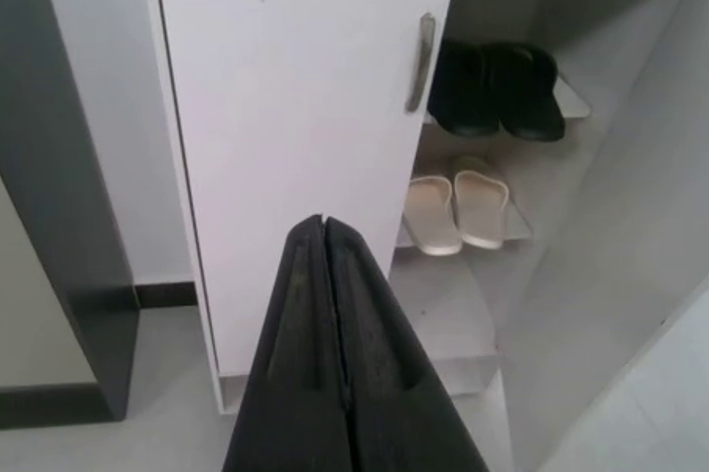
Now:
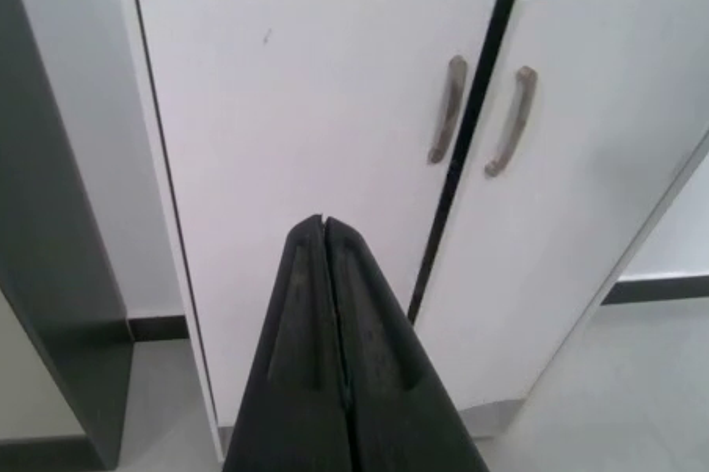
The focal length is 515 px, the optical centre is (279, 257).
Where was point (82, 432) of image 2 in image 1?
[94, 380]
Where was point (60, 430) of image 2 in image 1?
[73, 378]
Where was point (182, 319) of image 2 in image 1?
[190, 285]
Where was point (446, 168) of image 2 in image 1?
[422, 117]
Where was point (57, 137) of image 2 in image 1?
[73, 104]
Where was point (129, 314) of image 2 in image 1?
[135, 281]
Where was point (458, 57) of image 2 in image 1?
[428, 14]
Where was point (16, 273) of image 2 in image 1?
[39, 218]
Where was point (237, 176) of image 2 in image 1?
[238, 123]
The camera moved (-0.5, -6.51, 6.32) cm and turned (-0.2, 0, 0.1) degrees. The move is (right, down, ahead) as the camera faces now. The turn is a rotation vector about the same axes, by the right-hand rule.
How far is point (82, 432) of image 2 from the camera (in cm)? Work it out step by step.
Same point in image 1: (94, 380)
Lens distortion: small
Without the rotation = (94, 380) rotated by (0.2, 0, -0.1) degrees = (94, 378)
Disparity in y = 378 - 432 = -54 px
Pixels from centre = 378 - 257 = 121 px
Depth = (focal length × move down - pixels from centre × move ahead) / disparity = (515 × (-6.51) - 121 × 6.32) / (-54) = (-3352.65 - 764.72) / (-54) = -4117.37 / (-54) = 76.2 cm
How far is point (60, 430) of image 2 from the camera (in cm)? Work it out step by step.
Same point in image 1: (73, 378)
Lens distortion: small
Without the rotation = (73, 378) rotated by (0.2, 0, -0.1) degrees = (73, 376)
Disparity in y = 376 - 430 = -54 px
Pixels from centre = 376 - 257 = 119 px
Depth = (focal length × move down - pixels from centre × move ahead) / disparity = (515 × (-6.51) - 119 × 6.32) / (-54) = (-3352.65 - 752.08) / (-54) = -4104.73 / (-54) = 76.0 cm
